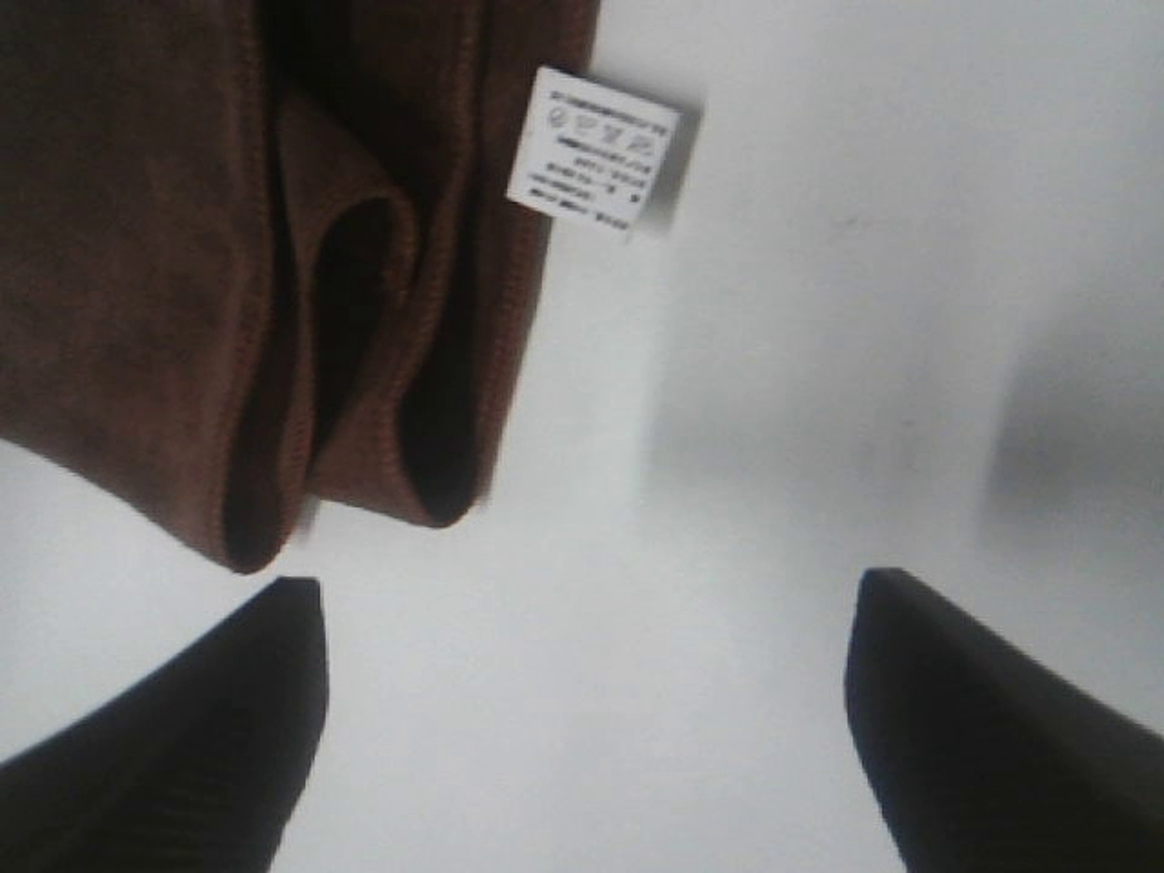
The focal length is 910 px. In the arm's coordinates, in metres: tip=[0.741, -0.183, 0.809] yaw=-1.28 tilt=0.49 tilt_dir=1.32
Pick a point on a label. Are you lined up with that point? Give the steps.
Label: at (595, 140)
Where the gripper would land: (720, 520)
Offset right in the image ≈ -0.024 m
Offset up in the image ≈ 0.075 m
Image right, in the arm's axes = (cos(yaw), sin(yaw)) = (cos(-1.28), sin(-1.28)) = (0.287, -0.958)
Image up, in the arm's axes = (-sin(yaw), cos(yaw)) = (0.958, 0.287)
Move = offset right * image right + offset up * image up = -0.024 * (0.287, -0.958) + 0.075 * (0.958, 0.287) = (0.065, 0.045) m
New position = tip + move = (0.741, -0.183) + (0.065, 0.045) = (0.806, -0.138) m
Length of the move = sqrt(0.065^2 + 0.045^2) = 0.079 m
Lined up (within 0.02 m)? 0.079 >= 0.02, so no
